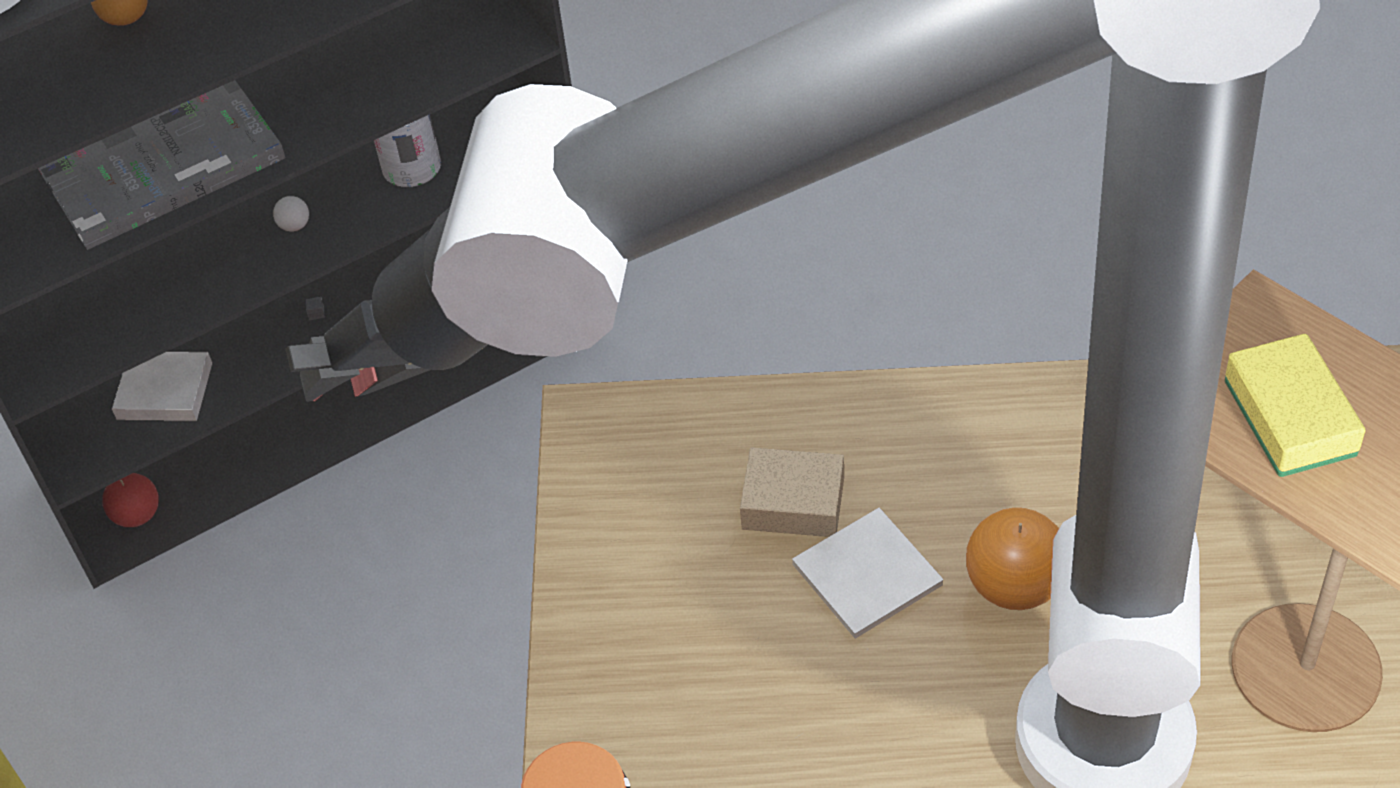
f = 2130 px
(1) What distance separates the sponge at 1294,405 from the camera?
Options: 1.40 m | 0.38 m | 0.91 m | 0.59 m
Solution: 1.40 m
(2) Compute the depth of the box at 792,492 in camera coordinates.
Options: 10.91 m | 1.73 m | 5.90 m | 3.19 m
Solution: 1.73 m
(3) Compute the depth of the tile at 867,572 in camera coordinates.
Options: 3.61 m | 7.66 m | 16.26 m | 1.70 m
Solution: 1.70 m
(4) Estimate depth: the spot at pixel 767,39.
Options: 2.07 m | 1.08 m
Solution: 1.08 m
(5) Which would the camera see as farther away: the spot at pixel 245,658 or the spot at pixel 1327,728?
Options: the spot at pixel 1327,728 | the spot at pixel 245,658
Solution: the spot at pixel 245,658
(6) Say which is more distant from the camera: the spot at pixel 1151,530 or the spot at pixel 1205,504.
Options: the spot at pixel 1151,530 | the spot at pixel 1205,504
Solution: the spot at pixel 1205,504
(7) In the actual world, the sponge at 1294,405 is how far from the box at 792,492?
Options: 0.22 m | 0.10 m | 0.46 m | 0.98 m
Solution: 0.46 m
